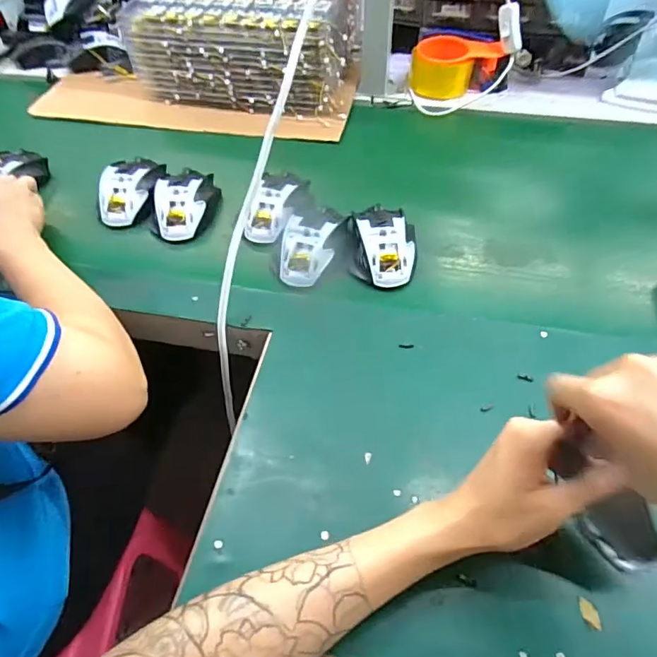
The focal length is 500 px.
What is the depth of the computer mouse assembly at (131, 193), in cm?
62.0
